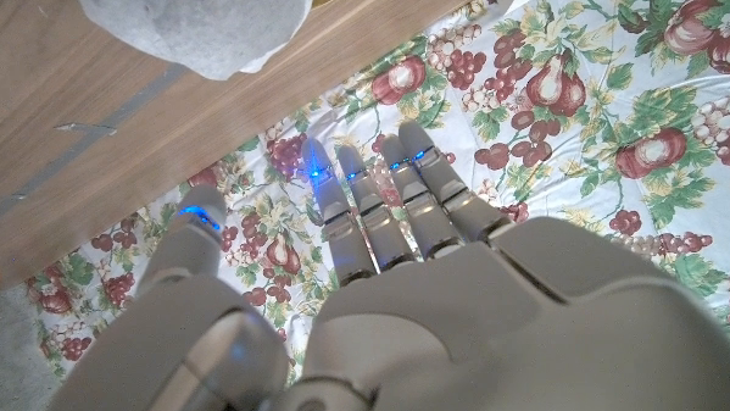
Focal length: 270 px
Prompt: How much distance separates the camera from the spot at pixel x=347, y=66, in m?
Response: The z-distance from the camera to the spot at pixel x=347, y=66 is 0.448 m.

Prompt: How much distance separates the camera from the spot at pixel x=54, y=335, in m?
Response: The z-distance from the camera to the spot at pixel x=54, y=335 is 0.654 m.

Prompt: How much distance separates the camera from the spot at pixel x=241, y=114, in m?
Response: The z-distance from the camera to the spot at pixel x=241, y=114 is 0.419 m.

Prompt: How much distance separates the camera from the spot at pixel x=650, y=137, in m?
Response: The z-distance from the camera to the spot at pixel x=650, y=137 is 0.453 m.

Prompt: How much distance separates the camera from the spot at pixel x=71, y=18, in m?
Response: The z-distance from the camera to the spot at pixel x=71, y=18 is 0.180 m.

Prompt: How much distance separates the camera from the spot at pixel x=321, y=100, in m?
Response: The z-distance from the camera to the spot at pixel x=321, y=100 is 0.504 m.

